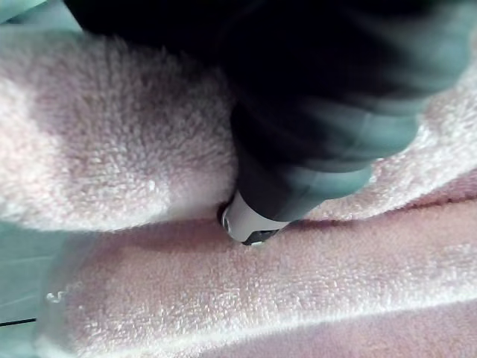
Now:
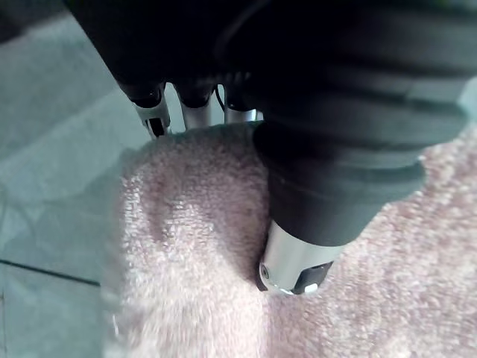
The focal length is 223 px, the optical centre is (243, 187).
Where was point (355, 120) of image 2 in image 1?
on the gripper
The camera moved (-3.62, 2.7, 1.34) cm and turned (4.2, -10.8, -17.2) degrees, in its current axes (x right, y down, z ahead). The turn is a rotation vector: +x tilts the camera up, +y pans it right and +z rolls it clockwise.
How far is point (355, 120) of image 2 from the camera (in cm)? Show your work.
Same point in image 1: it moves with the camera, so can't triangulate
Depth ≈ 5.0 cm
